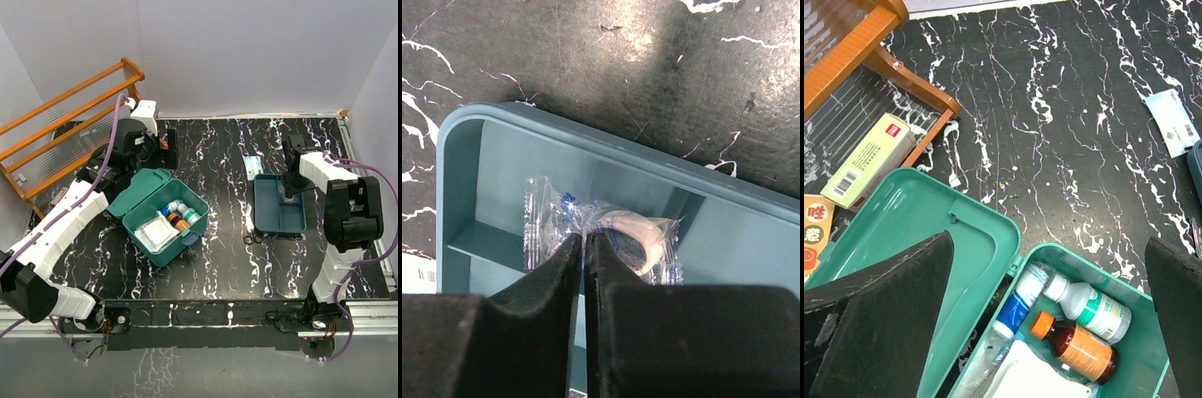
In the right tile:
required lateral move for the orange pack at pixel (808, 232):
left
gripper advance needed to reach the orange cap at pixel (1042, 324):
4.4 cm
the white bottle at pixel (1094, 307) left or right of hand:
right
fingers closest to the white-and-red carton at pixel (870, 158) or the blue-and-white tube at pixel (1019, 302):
the blue-and-white tube
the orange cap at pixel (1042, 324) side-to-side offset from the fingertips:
0.8 cm to the left
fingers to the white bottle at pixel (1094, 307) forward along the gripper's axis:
6.1 cm
